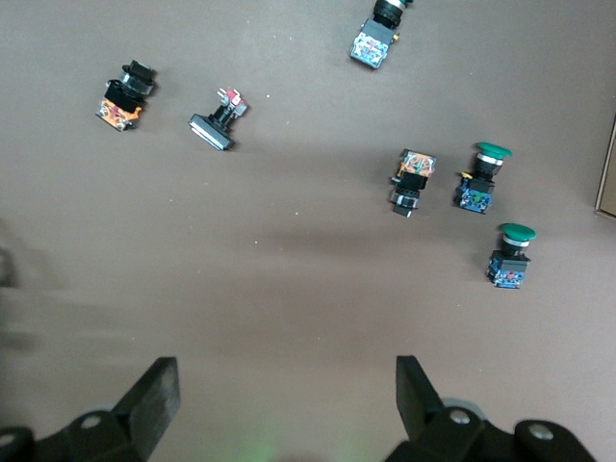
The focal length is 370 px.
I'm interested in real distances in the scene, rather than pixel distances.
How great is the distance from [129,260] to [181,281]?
0.08 meters

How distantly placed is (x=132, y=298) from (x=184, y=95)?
29.6 cm

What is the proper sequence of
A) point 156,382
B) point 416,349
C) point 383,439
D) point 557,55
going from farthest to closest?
point 383,439
point 416,349
point 557,55
point 156,382

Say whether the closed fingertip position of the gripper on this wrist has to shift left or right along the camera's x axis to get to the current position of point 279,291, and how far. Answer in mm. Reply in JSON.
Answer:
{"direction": "left", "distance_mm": 32}

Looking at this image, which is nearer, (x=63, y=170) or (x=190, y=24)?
(x=190, y=24)

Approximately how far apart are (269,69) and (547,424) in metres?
0.42

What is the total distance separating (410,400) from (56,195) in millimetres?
526

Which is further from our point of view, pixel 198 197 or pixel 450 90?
pixel 198 197

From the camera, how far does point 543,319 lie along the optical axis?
51.6 cm

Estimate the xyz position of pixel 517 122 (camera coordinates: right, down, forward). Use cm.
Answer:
(24.1, -12.8, 43.0)

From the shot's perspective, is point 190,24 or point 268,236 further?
point 268,236

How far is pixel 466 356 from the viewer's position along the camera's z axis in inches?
21.36

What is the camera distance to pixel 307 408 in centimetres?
59.0

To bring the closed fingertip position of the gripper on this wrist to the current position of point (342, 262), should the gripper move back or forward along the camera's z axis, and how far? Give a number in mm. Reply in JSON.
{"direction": "forward", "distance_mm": 336}

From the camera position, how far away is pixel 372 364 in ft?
1.82

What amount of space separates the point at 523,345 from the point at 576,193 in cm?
22.4

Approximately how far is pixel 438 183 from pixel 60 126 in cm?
47.2

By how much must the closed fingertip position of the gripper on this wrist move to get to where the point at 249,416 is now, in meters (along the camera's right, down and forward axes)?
(-0.088, 0.239, 0.438)

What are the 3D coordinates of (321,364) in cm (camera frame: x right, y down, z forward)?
(1.7, 19.8, 55.9)

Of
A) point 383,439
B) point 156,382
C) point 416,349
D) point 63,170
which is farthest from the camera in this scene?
point 383,439

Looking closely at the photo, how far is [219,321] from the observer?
1.779ft

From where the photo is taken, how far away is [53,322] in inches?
21.90

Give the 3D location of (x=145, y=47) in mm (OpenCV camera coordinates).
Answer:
(-188, -211, 420)

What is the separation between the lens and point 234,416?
603 millimetres

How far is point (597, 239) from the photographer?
0.47 metres

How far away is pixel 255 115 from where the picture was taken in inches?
17.35

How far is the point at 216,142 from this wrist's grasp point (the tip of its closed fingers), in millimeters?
321
